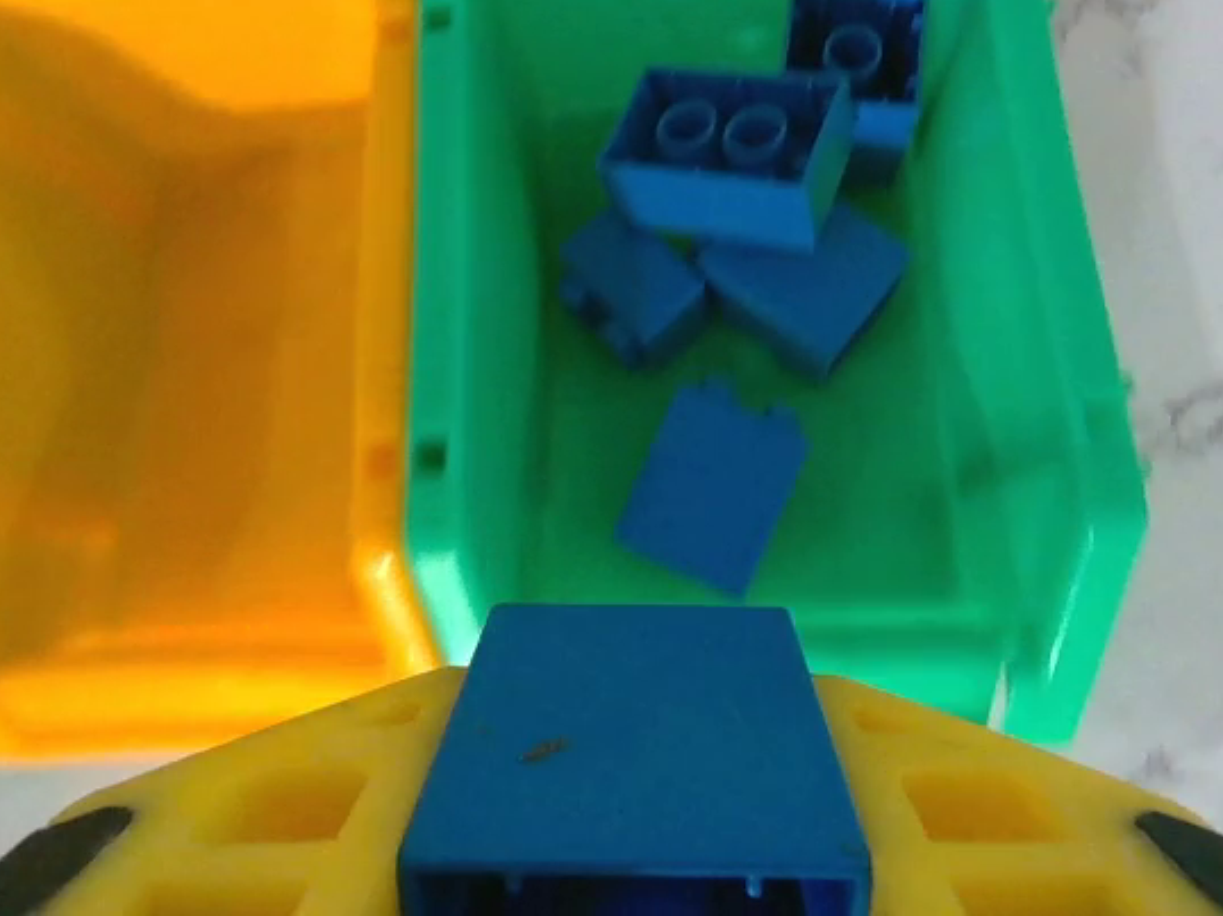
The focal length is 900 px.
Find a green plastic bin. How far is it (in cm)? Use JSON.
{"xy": [953, 551], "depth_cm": 21.1}
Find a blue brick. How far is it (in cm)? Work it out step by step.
Location: (714, 155)
Opposite edges: (611, 138), (844, 167)
Size in the image = √((844 − 611)² + (167 − 138)²) = 235 px
Physical size ≈ 5.1 cm
Depth = focal length × physical size ÷ size in the image = 900 × 5.1 ÷ 235 = 19.5 cm
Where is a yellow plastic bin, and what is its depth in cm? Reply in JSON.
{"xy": [160, 126], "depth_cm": 25.2}
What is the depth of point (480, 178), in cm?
17.8
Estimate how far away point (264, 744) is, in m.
0.074
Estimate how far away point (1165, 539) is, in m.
0.211
